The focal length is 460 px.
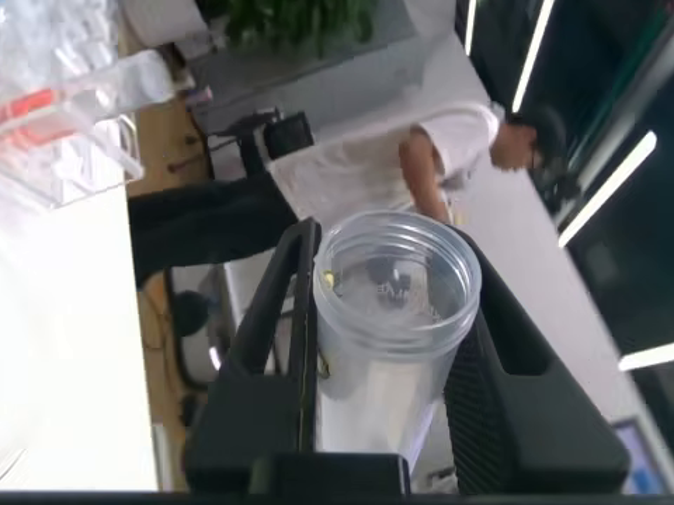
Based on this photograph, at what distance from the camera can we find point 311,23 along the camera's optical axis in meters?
2.61

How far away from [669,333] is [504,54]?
3.14 m

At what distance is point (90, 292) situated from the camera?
13.60 inches

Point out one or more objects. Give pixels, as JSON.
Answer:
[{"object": "tube", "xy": [393, 349]}]

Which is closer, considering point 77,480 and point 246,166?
point 77,480

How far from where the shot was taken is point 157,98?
286 millimetres

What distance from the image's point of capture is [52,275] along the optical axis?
1.026ft

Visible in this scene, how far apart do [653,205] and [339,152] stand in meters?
3.56

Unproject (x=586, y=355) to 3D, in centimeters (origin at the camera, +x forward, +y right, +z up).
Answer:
(289.4, 160.1, -66.3)

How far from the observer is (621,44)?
3.34 metres

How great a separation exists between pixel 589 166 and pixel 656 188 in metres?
0.56

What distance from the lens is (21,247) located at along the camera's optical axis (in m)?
0.29

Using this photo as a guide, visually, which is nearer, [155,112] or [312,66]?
[155,112]

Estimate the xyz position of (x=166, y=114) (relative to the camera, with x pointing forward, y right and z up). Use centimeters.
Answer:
(278.0, -103.9, 84.2)

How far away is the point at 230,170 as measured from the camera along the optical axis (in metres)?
3.25

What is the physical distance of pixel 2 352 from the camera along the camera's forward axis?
0.829 ft

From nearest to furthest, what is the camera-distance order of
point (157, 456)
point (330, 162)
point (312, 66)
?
1. point (330, 162)
2. point (157, 456)
3. point (312, 66)

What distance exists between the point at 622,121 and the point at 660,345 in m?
2.19
